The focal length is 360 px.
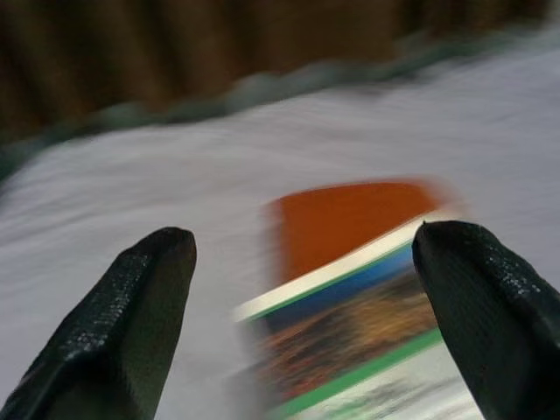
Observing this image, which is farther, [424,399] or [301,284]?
[301,284]

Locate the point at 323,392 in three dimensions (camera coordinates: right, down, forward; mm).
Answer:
(25, 116, 224)

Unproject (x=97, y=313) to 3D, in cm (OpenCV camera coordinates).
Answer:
(-3.3, 1.8, 6.1)

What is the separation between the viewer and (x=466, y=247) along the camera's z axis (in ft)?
0.247

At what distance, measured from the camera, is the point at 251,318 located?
0.926ft

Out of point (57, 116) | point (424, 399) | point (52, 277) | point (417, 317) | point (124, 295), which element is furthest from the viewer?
point (57, 116)

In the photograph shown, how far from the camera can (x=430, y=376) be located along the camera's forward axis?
8.56 inches

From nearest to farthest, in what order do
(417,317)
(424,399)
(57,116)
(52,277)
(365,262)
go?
(424,399)
(417,317)
(365,262)
(52,277)
(57,116)

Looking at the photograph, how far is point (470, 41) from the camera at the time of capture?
2.764 feet

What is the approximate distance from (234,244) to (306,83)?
547 mm

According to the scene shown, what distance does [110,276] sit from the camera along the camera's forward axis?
0.069m

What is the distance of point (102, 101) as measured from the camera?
814mm

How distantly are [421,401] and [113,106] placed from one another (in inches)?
33.97

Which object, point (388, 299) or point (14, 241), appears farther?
point (14, 241)

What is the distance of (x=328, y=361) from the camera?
9.41 inches

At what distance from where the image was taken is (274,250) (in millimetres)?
471

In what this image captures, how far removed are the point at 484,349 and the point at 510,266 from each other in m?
0.017

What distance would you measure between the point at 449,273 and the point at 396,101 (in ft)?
2.639

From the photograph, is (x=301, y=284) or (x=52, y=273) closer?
(x=301, y=284)

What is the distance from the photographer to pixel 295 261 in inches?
14.26

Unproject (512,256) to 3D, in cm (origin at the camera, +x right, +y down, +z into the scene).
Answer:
(4.6, 0.9, 7.1)

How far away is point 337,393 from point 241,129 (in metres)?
0.669

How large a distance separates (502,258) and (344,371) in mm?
189
